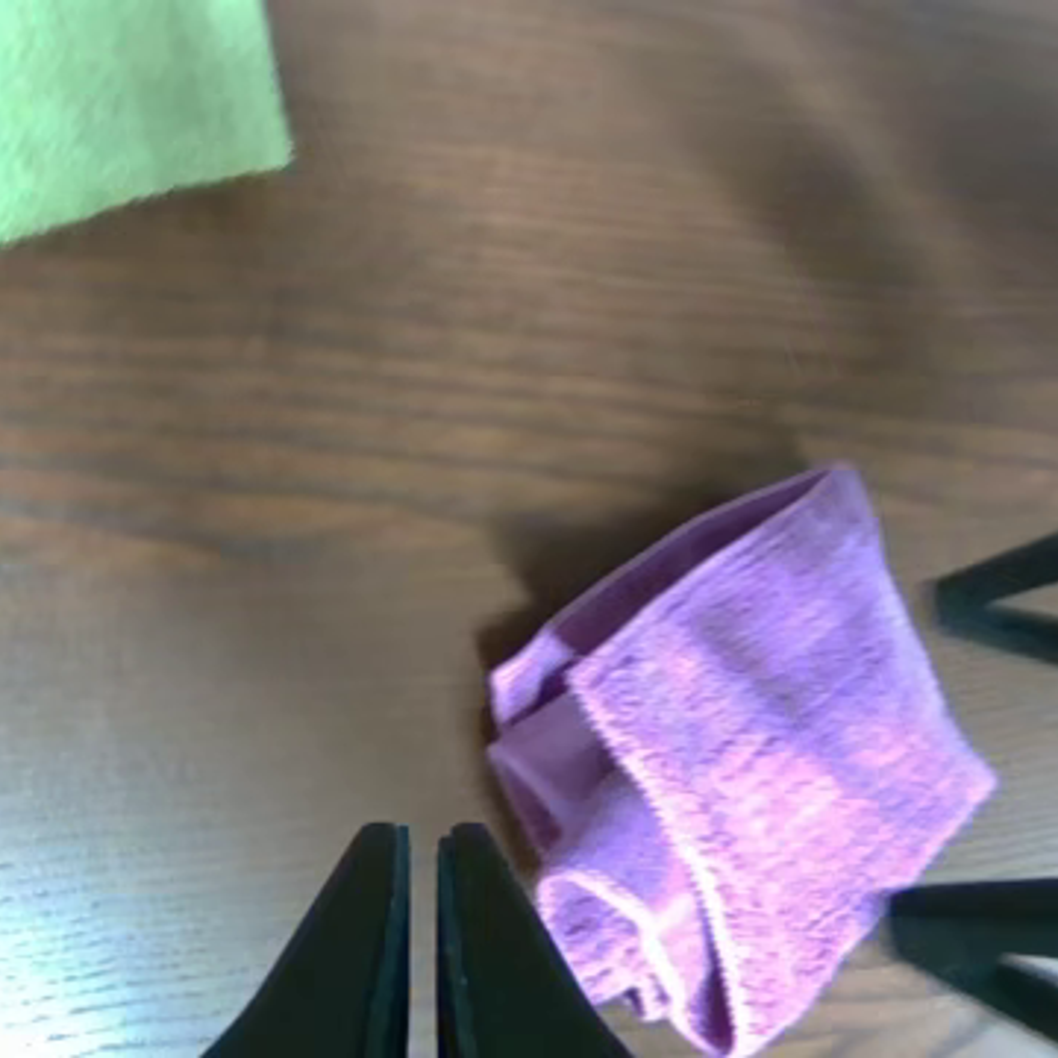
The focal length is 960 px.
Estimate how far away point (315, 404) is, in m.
0.30
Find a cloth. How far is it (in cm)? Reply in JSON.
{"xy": [745, 777], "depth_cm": 26.6}
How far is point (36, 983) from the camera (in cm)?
25.8
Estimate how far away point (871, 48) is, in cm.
38.4
